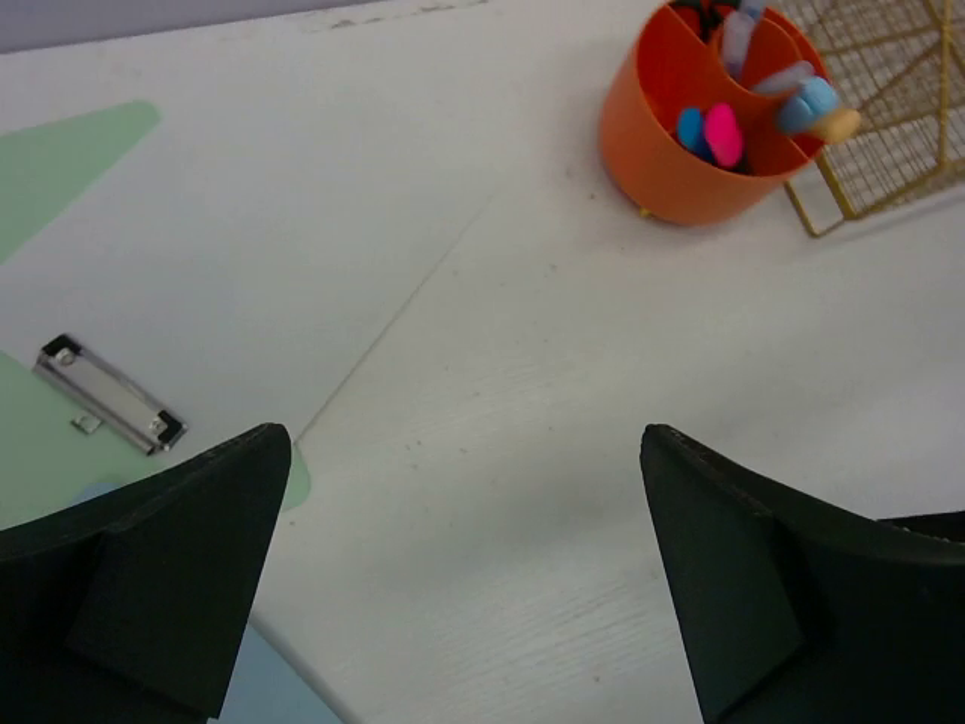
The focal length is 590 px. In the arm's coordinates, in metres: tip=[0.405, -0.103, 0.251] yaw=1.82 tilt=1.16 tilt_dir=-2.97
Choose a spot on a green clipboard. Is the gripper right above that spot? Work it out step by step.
Green clipboard: pixel (59, 438)
Spot straight below the gripper: (409, 495)
Offset right in the image ≈ -0.217 m
Offset up in the image ≈ 0.031 m
Image right, in the arm's axes = (cos(yaw), sin(yaw)) = (cos(1.82), sin(1.82)) = (-0.247, 0.969)
Image up, in the arm's axes = (-sin(yaw), cos(yaw)) = (-0.969, -0.247)
Move = offset right × image right + offset up × image up = -0.217 × (-0.247, 0.969) + 0.031 × (-0.969, -0.247) = (0.024, -0.218) m
New position = tip + move = (0.405, -0.103) + (0.024, -0.218) = (0.429, -0.321) m
Distance to move = √(0.024² + (-0.218)²) = 0.219 m
Lined up (within 0.02 m)? 0.219 ≥ 0.02, so no
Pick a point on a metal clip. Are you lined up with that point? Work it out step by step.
Metal clip: pixel (109, 397)
Spot straight below the gripper: (409, 495)
Offset right in the image ≈ -0.192 m
Offset up in the image ≈ 0.057 m
Image right, in the arm's axes = (cos(yaw), sin(yaw)) = (cos(1.82), sin(1.82)) = (-0.247, 0.969)
Image up, in the arm's axes = (-sin(yaw), cos(yaw)) = (-0.969, -0.247)
Move = offset right × image right + offset up × image up = -0.192 × (-0.247, 0.969) + 0.057 × (-0.969, -0.247) = (-0.008, -0.200) m
New position = tip + move = (0.405, -0.103) + (-0.008, -0.200) = (0.397, -0.303) m
Distance to move = √((-0.008)² + (-0.200)²) = 0.200 m
Lined up (within 0.02 m)? 0.200 ≥ 0.02, so no
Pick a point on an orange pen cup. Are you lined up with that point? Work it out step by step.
Orange pen cup: pixel (694, 127)
Spot straight below the gripper: (409, 495)
Offset right in the image ≈ 0.163 m
Offset up in the image ≈ 0.219 m
Image right, in the arm's axes = (cos(yaw), sin(yaw)) = (cos(1.82), sin(1.82)) = (-0.247, 0.969)
Image up, in the arm's axes = (-sin(yaw), cos(yaw)) = (-0.969, -0.247)
Move = offset right × image right + offset up × image up = 0.163 × (-0.247, 0.969) + 0.219 × (-0.969, -0.247) = (-0.252, 0.104) m
New position = tip + move = (0.405, -0.103) + (-0.252, 0.104) = (0.153, 0.001) m
Distance to move = √((-0.252)² + 0.104²) = 0.273 m
Lined up (within 0.02 m)? 0.273 ≥ 0.02, so no
